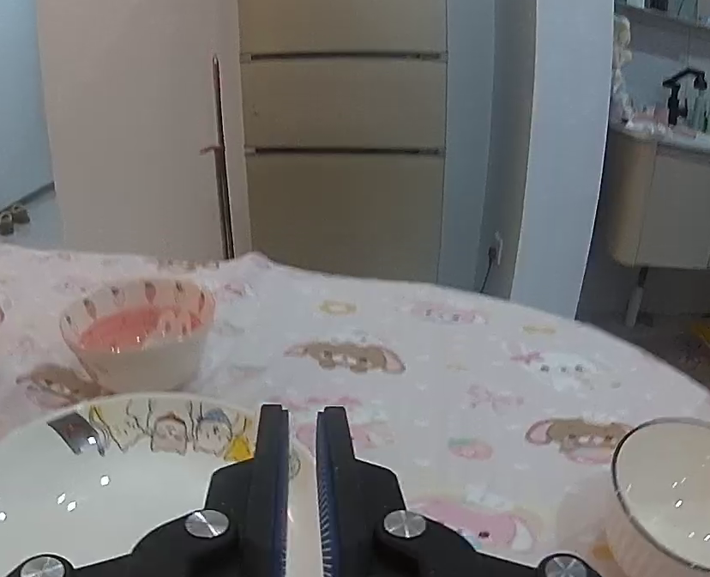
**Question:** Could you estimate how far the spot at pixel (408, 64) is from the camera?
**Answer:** Around 1.21 m.

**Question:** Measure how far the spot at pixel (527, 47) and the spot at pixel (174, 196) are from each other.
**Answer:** Around 1.33 m.

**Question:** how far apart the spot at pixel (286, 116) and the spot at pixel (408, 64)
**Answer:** Around 0.33 m.

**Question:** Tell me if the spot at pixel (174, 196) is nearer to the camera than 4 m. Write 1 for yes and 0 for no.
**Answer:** 1

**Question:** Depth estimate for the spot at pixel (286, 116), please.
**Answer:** Around 1.28 m.

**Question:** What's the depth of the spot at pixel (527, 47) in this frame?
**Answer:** Around 1.32 m.

